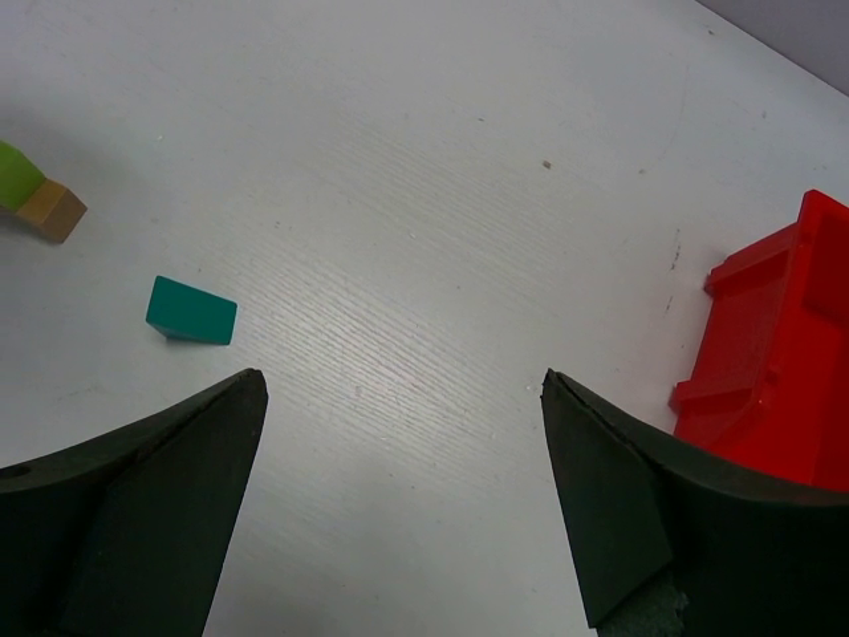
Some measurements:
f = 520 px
Suppose the teal block at pixel 183,312 gets packed so it sits right over the lime-green block at pixel 21,178. In the photo, does the teal block at pixel 183,312 move right or left? Answer: left
The gripper is over the teal block at pixel 183,312 and must go to the lime-green block at pixel 21,178. Which way across the image should it move, right or left? Answer: left
Would a gripper starting at the right edge of the image have more or less risk of hitting the glossy red bin at pixel 762,404 than one at the left edge? Answer: more
Suppose a hand presses on the camera-view left side of the tan base block at pixel 55,209 and shoves it sideways; will the tan base block at pixel 55,209 go away from the gripper or toward the gripper? Answer: toward the gripper
If this image loads line by line from the top down, which of the tan base block at pixel 55,209 or the teal block at pixel 183,312 appears on screen first? Answer: the tan base block
